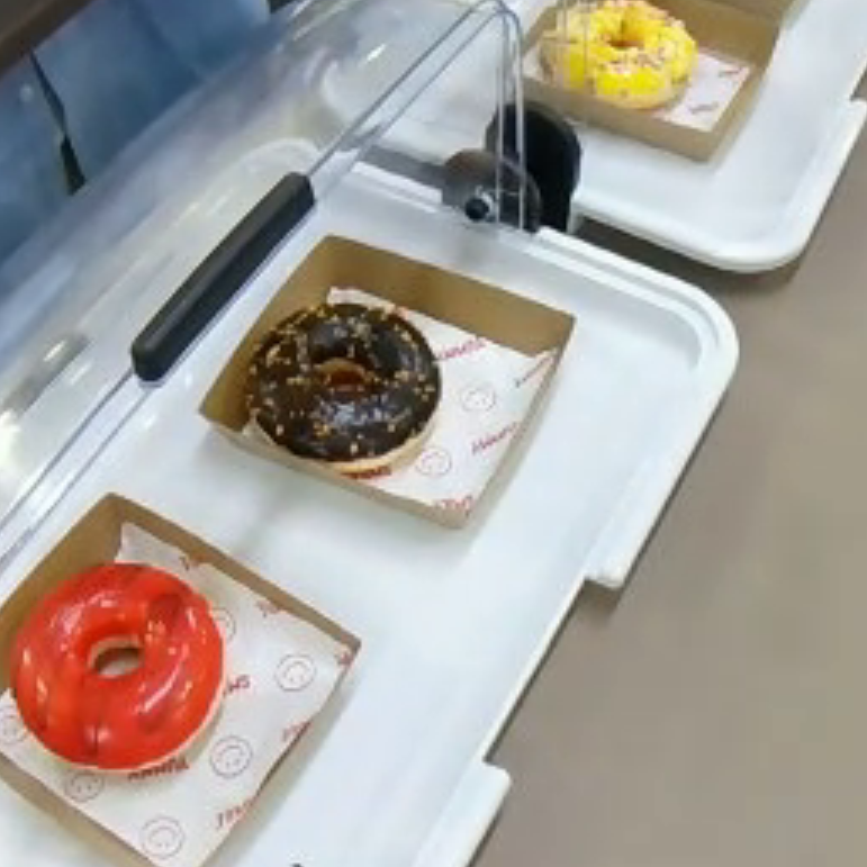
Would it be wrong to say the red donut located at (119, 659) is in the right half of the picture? yes
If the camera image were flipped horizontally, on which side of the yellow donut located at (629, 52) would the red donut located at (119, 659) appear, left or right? right
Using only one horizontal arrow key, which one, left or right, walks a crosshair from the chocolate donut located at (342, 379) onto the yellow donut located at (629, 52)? right
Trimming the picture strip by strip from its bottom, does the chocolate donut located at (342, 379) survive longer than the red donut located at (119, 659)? yes
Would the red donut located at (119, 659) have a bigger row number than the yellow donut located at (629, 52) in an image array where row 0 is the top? yes
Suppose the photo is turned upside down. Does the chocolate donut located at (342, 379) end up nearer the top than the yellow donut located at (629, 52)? yes
